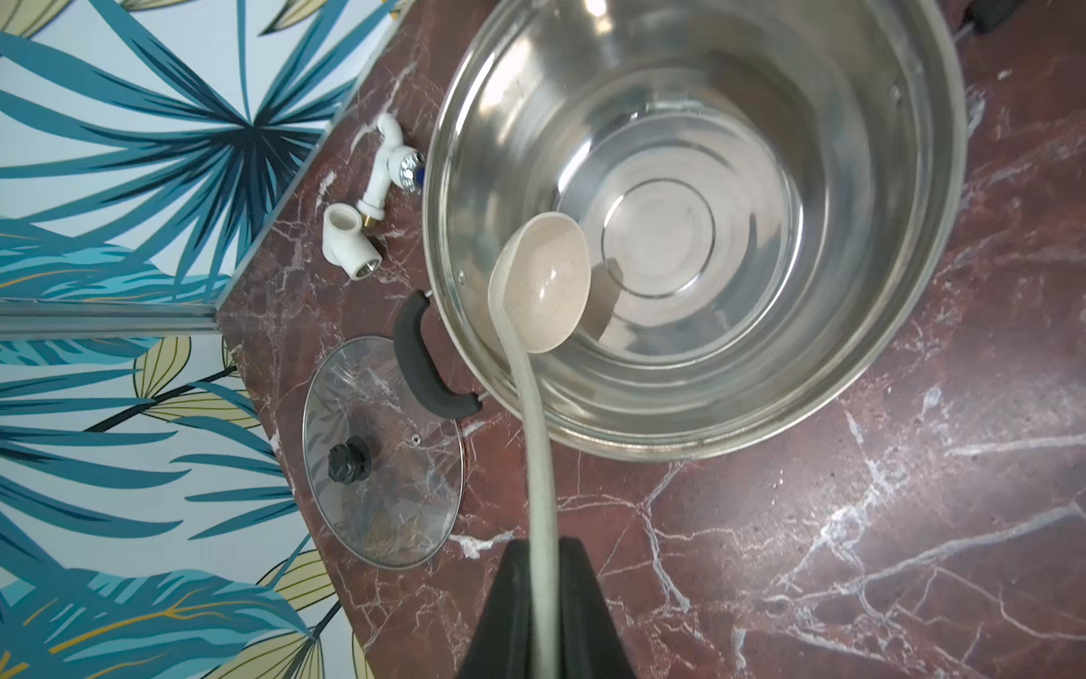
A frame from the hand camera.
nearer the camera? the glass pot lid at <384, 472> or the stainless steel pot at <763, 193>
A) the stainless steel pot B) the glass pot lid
A) the stainless steel pot
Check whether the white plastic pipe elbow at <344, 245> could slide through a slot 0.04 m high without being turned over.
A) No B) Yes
A) No
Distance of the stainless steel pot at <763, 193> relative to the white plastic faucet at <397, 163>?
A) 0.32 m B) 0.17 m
A) 0.32 m
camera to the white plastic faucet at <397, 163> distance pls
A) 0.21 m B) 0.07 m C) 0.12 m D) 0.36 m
D) 0.36 m
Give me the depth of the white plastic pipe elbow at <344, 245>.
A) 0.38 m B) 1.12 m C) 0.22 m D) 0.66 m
A) 0.38 m
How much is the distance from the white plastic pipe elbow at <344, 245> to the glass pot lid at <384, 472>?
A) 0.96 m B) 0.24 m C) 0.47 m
B) 0.24 m
